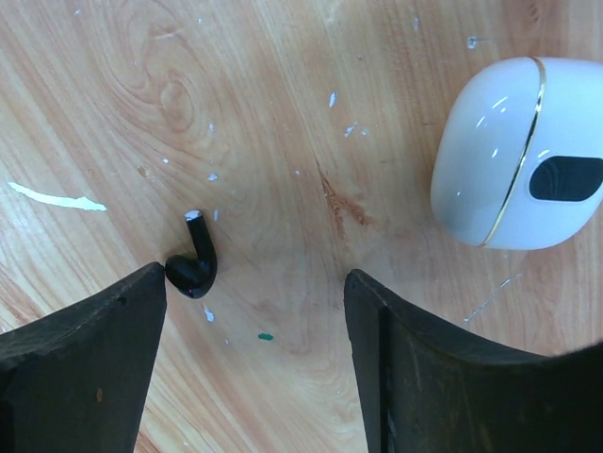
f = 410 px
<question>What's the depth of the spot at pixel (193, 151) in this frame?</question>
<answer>5.0 in</answer>
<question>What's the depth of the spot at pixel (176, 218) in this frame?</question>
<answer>5.5 in</answer>
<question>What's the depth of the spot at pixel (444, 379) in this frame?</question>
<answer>2.6 in</answer>
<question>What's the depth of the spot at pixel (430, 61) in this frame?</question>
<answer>4.5 in</answer>
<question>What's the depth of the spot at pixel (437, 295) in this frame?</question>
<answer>6.2 in</answer>
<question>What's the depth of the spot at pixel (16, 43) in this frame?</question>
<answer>4.3 in</answer>
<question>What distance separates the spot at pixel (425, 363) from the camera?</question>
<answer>2.9 in</answer>
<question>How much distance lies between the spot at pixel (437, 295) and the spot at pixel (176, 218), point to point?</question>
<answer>4.0 in</answer>
